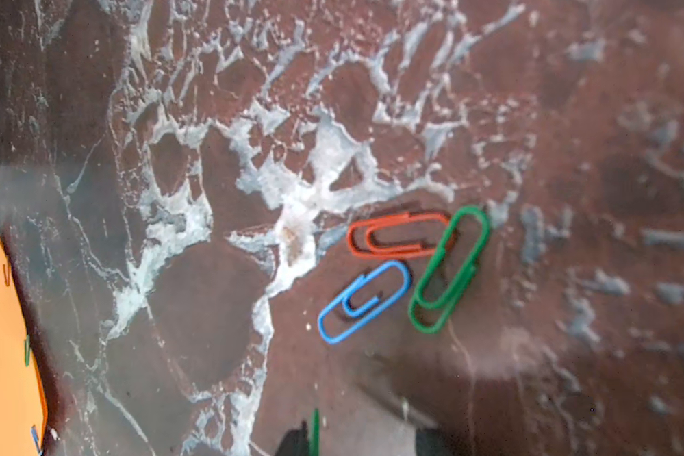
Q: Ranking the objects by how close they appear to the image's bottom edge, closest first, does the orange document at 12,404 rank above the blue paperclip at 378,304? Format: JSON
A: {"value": "yes"}
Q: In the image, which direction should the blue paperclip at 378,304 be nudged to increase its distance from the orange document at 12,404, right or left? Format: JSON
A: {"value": "right"}
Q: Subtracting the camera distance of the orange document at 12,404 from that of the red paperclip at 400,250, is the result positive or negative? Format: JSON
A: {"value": "negative"}
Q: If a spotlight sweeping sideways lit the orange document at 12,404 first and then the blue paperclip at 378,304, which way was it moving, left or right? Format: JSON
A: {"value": "right"}
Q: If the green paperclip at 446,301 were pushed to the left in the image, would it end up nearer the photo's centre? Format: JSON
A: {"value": "yes"}
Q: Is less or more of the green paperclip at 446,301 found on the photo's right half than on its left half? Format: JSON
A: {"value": "more"}
